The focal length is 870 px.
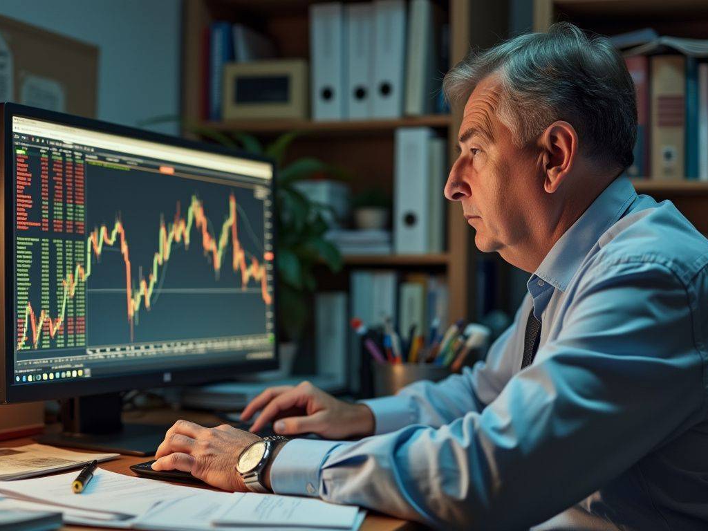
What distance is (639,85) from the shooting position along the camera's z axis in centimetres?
188

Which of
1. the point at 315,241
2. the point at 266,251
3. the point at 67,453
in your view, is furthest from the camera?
the point at 315,241

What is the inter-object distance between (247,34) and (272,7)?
0.12 metres

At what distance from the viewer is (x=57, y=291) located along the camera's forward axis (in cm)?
119

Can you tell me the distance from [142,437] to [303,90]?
3.45 feet

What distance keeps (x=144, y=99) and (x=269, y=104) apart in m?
0.30

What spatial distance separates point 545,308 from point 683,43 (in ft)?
2.88

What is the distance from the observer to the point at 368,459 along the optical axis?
0.92 metres

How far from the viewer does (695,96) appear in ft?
6.13

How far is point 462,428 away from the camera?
0.91 metres

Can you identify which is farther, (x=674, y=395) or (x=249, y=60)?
(x=249, y=60)

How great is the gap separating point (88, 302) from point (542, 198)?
658mm

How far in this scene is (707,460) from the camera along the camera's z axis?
3.36ft

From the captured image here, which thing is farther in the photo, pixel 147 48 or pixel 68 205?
pixel 147 48

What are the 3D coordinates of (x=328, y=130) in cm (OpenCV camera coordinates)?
(-6, -33, 210)

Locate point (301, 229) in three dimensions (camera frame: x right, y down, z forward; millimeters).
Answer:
(-117, -80, 1907)

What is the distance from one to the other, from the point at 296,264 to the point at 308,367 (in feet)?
1.34

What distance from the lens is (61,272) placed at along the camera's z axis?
1198 mm

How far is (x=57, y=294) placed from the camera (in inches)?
46.9

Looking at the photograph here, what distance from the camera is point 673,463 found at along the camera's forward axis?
102cm

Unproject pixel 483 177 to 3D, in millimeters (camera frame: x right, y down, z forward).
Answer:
(183, -125, 1229)

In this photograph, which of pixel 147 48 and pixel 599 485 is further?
pixel 147 48

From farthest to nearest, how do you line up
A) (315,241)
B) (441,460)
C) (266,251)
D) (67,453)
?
(315,241), (266,251), (67,453), (441,460)
